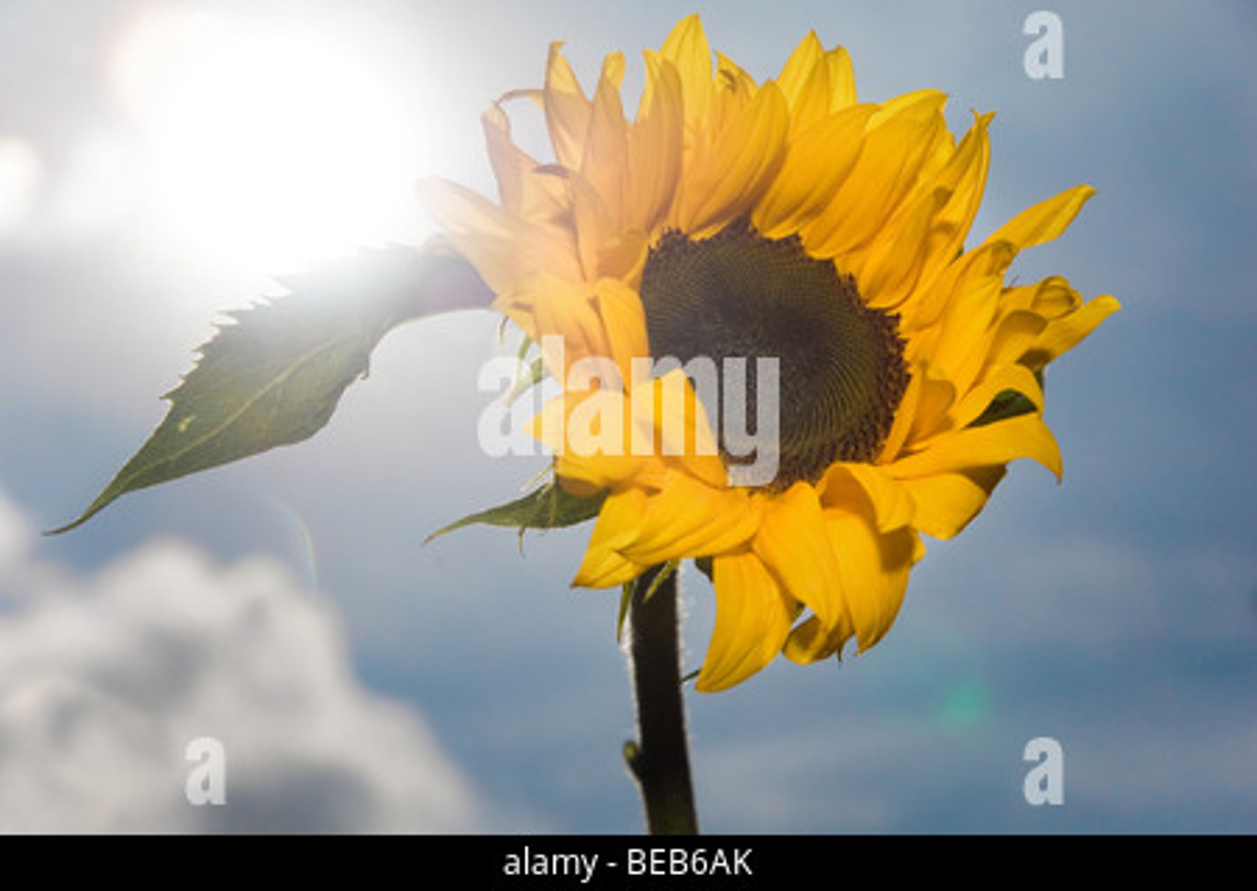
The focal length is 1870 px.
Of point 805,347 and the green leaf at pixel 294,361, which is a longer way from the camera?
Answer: Point 805,347.
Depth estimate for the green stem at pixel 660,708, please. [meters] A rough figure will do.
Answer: 0.50 m.
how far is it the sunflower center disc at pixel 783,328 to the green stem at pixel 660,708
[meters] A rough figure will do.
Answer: 0.11 m.
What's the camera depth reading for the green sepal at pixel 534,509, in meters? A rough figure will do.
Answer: 0.44 m.
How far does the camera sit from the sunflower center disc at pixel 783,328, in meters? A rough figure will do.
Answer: 0.52 m.
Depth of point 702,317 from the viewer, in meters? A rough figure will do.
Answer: 0.50 m.
